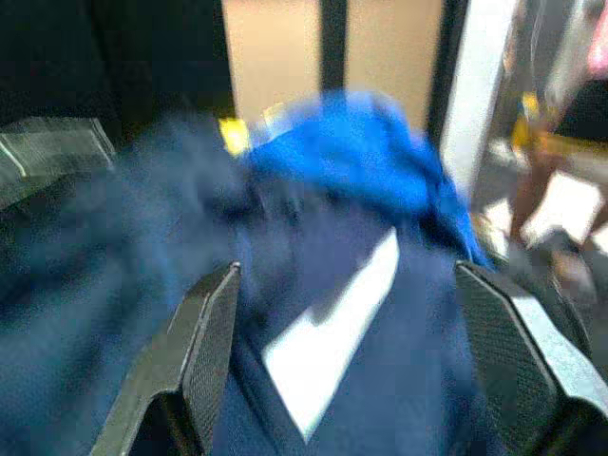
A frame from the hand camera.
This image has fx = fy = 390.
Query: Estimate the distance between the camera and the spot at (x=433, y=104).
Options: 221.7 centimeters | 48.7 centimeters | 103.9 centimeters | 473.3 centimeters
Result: 103.9 centimeters
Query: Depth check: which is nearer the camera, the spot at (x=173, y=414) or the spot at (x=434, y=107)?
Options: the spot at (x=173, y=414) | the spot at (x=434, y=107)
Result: the spot at (x=173, y=414)
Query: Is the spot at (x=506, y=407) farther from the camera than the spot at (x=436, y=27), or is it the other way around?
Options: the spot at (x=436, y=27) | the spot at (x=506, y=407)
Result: the spot at (x=436, y=27)
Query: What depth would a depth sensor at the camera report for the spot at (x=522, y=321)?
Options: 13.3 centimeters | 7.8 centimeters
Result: 7.8 centimeters
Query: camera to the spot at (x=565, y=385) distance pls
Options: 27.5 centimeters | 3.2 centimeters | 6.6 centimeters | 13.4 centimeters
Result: 6.6 centimeters
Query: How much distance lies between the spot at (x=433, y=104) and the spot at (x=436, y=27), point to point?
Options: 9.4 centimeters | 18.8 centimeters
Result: 18.8 centimeters
